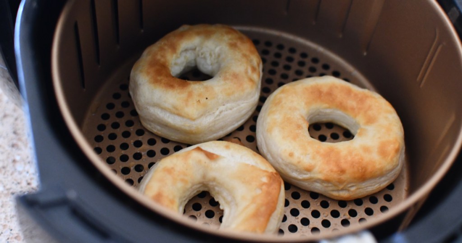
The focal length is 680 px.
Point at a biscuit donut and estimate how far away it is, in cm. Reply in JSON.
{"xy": [331, 158], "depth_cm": 37.5}
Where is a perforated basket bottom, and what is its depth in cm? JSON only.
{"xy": [202, 207], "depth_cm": 37.5}
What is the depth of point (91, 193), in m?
0.296
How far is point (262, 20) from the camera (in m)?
0.452
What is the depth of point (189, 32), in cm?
42.1
